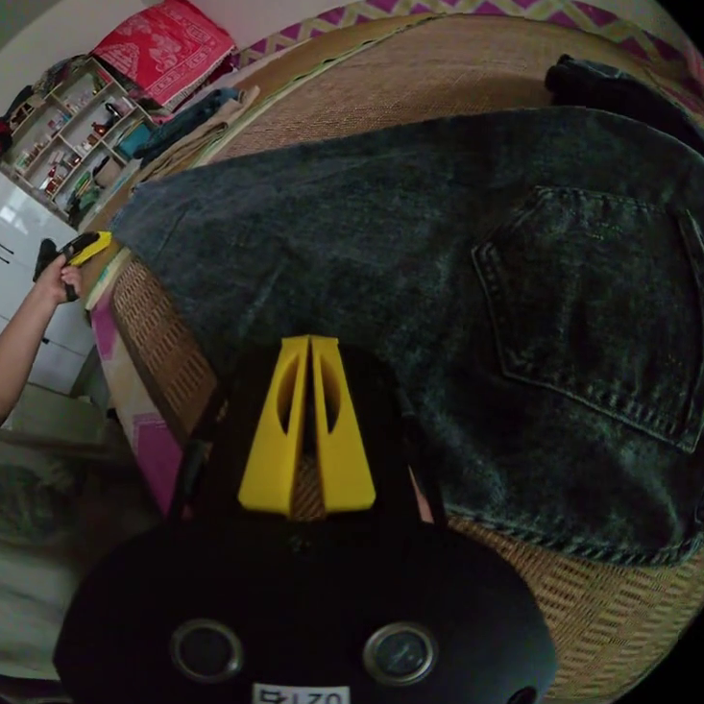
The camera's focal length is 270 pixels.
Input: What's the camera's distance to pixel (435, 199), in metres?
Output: ~0.268 metres
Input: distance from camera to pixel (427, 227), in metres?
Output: ~0.260 metres
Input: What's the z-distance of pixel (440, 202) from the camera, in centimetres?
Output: ~26.4 centimetres
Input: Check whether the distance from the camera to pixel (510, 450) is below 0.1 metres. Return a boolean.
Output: False
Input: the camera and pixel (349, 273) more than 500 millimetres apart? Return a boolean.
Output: False
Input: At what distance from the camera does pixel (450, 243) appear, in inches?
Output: ~9.5 inches
